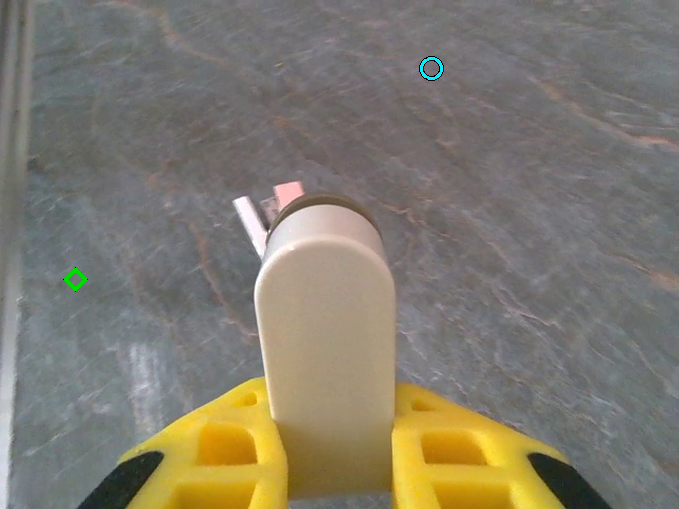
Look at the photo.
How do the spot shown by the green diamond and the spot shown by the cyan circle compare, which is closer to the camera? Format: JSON {"value": "spot shown by the green diamond"}
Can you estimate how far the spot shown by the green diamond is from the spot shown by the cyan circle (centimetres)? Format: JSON {"value_cm": 30.1}
